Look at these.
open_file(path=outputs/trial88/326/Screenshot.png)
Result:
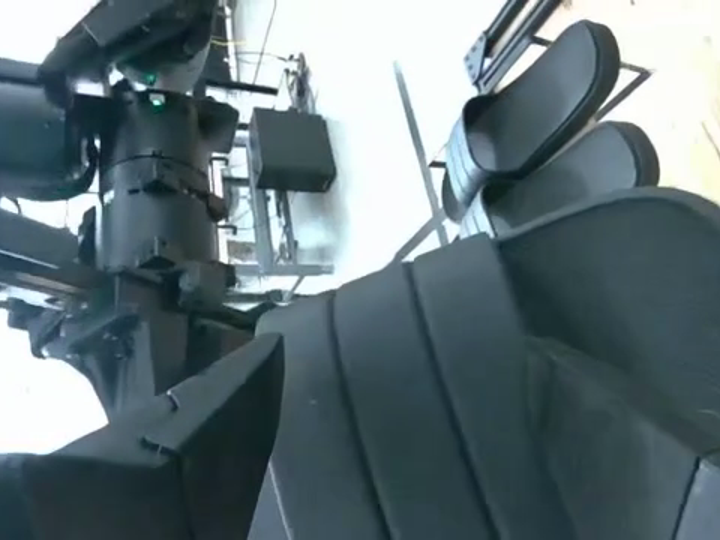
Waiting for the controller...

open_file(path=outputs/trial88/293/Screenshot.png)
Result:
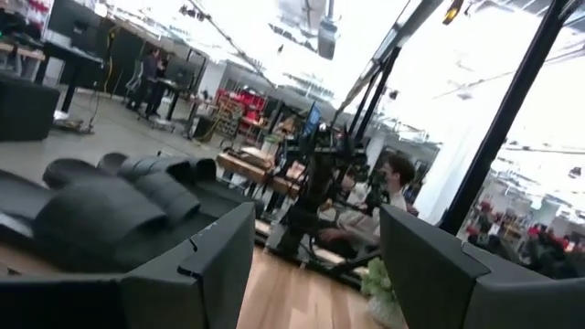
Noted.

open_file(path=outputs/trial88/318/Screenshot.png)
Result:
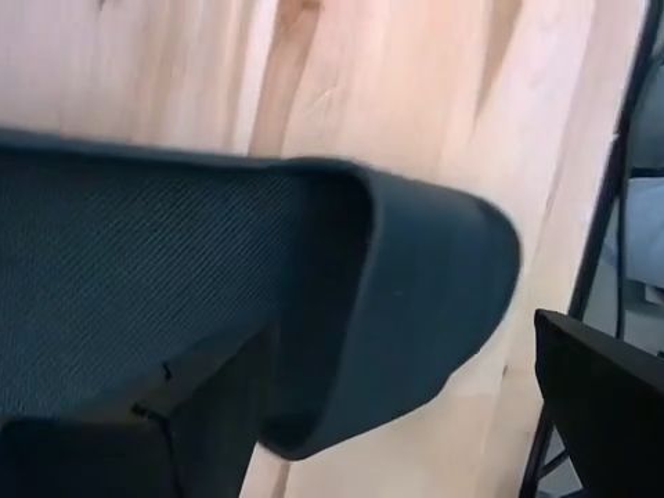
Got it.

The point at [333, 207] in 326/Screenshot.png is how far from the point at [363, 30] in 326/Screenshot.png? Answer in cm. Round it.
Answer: The distance is about 128 centimetres.
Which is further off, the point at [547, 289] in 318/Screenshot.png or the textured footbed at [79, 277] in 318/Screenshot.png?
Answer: Farther: the point at [547, 289] in 318/Screenshot.png
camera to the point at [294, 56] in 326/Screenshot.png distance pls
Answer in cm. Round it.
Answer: Depth: 465 centimetres.
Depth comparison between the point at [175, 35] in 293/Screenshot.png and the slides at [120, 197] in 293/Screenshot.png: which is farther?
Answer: The point at [175, 35] in 293/Screenshot.png is the more distant one.
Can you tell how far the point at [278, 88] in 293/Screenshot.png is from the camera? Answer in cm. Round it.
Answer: Depth: 524 centimetres.
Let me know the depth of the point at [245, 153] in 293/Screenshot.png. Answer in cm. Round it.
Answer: I'd estimate 227 centimetres.
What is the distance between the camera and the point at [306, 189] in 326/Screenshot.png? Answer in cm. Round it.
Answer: I'd say 383 centimetres.
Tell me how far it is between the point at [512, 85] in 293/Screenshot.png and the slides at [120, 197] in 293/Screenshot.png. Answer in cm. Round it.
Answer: I get 86 centimetres.
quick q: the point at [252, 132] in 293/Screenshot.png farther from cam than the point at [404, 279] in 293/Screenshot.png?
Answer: Yes
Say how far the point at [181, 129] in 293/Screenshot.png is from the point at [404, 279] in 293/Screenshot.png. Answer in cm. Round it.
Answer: Roughly 596 centimetres in a straight line.
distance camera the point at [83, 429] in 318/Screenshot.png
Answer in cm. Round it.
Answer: I'd estimate 5 centimetres.
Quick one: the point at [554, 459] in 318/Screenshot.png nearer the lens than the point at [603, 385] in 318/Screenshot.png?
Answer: No
